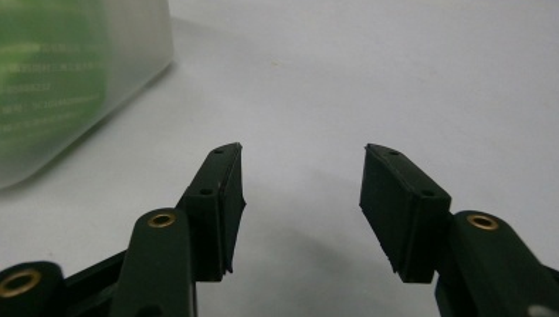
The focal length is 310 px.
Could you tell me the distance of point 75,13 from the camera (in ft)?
0.394

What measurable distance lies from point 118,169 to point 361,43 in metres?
0.178

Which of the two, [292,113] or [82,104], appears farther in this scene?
[292,113]

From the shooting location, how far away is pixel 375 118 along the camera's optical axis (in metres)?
0.170

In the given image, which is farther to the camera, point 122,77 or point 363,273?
point 122,77

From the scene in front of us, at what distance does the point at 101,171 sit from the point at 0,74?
0.053m

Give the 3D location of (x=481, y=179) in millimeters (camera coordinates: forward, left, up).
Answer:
(146, -96, -10)

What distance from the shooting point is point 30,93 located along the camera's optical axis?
4.53 inches

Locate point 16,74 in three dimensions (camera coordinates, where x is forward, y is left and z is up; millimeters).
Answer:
(108, 94, 30)

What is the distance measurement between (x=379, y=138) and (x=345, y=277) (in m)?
0.077

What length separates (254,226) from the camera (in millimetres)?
126

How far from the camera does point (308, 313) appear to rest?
106 mm

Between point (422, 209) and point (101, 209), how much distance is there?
12.3 cm

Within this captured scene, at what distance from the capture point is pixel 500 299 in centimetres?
4.7

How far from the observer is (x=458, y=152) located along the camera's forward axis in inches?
6.16

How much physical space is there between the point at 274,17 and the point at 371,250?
0.640 feet

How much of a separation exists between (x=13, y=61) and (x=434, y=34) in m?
0.253

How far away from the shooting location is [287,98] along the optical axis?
179 millimetres

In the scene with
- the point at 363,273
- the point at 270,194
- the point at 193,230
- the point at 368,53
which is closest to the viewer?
the point at 193,230

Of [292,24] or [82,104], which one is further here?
[292,24]

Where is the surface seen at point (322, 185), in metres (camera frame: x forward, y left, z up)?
(0.141, -0.020, -0.012)

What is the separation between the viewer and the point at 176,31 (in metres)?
0.225

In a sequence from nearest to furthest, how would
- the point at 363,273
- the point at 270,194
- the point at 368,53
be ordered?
the point at 363,273
the point at 270,194
the point at 368,53
